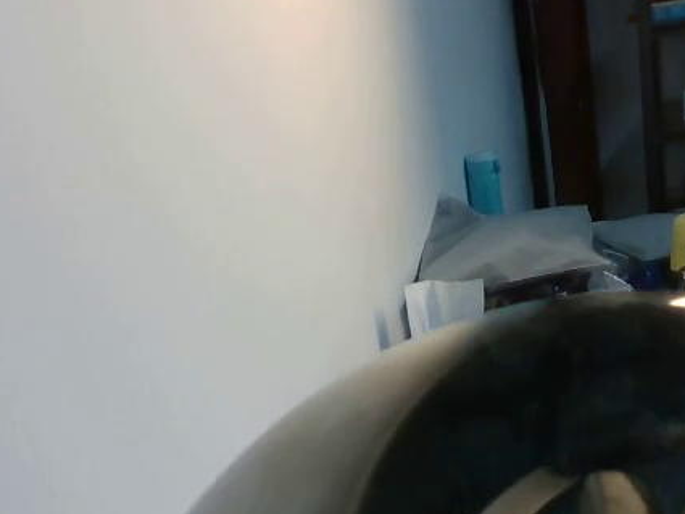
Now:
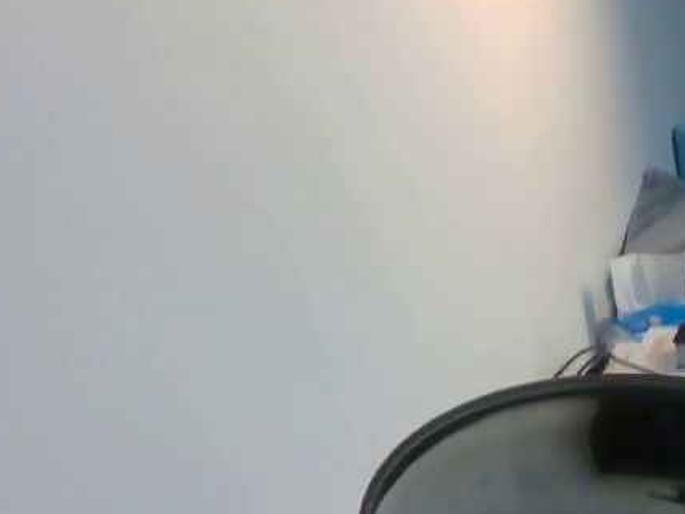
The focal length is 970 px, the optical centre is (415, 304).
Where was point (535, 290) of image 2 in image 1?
[331, 314]
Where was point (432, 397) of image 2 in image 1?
[220, 426]
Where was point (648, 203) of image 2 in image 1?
[442, 230]
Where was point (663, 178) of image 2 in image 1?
[455, 206]
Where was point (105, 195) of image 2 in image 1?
out of view
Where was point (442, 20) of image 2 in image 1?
[233, 31]
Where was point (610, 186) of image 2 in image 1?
[405, 212]
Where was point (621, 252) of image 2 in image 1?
[415, 278]
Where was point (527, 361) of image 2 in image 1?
[323, 387]
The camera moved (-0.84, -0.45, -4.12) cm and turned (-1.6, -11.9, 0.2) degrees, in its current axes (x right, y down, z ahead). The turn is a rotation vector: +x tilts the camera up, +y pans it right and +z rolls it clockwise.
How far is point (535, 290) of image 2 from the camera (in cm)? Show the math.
Same point in image 1: (331, 314)
Lens distortion: small
Without the rotation = (331, 314) rotated by (1.6, 11.9, -0.2) degrees = (533, 287)
Parallax in y = 287 - 290 = -3 px, too small to triangulate
Depth: about 164.7 cm
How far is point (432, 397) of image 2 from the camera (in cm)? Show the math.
Same point in image 1: (220, 426)
Lens distortion: small
Without the rotation = (220, 426) rotated by (1.6, 11.9, -0.2) degrees = (425, 397)
Parallax in x = 425 - 432 = -7 px, too small to triangulate
Depth: about 115.4 cm
